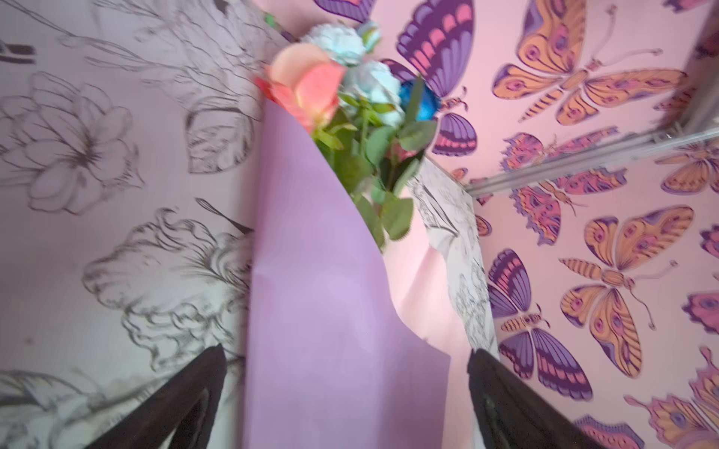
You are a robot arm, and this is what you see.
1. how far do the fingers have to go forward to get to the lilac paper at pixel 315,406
0.052 m along the approach axis.
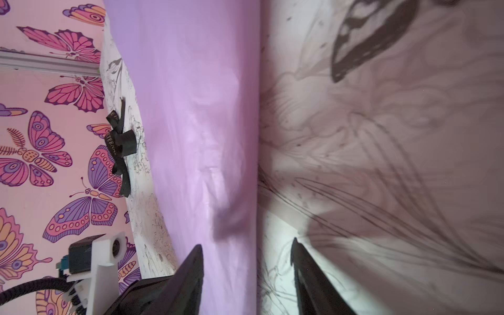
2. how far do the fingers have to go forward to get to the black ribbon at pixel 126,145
0.272 m along the approach axis.
